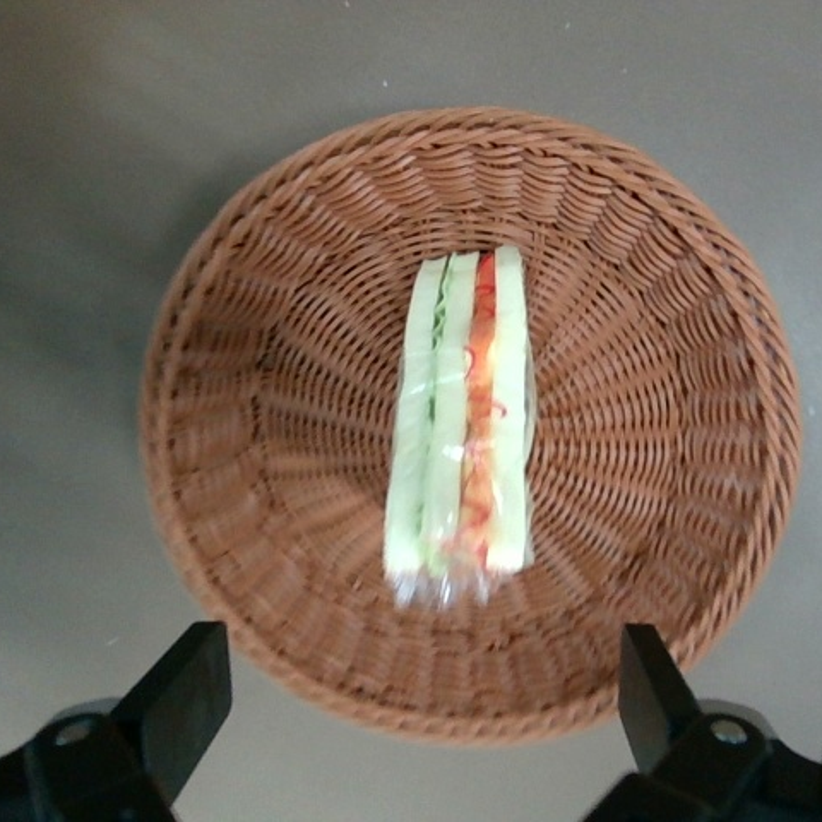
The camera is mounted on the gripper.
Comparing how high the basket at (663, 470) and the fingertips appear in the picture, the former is higher.
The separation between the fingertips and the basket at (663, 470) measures 0.200 m.
